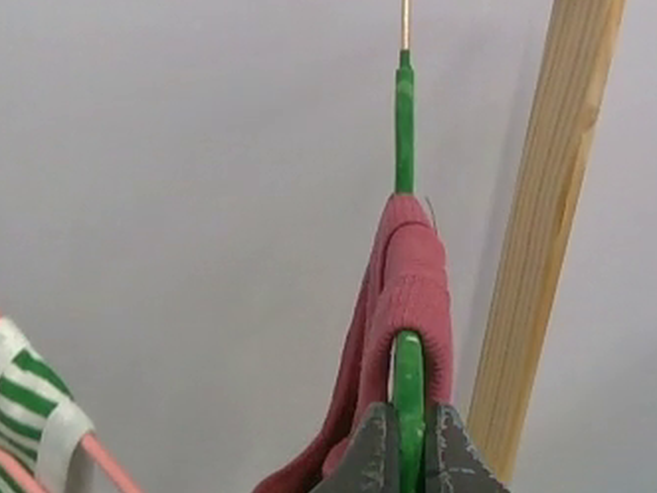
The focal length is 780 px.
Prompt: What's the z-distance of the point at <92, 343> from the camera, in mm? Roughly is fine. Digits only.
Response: 735

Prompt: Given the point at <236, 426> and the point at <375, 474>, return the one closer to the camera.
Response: point at <375, 474>

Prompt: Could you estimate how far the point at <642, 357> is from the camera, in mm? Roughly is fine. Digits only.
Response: 669

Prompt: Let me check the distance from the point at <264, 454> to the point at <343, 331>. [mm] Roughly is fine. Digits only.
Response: 157

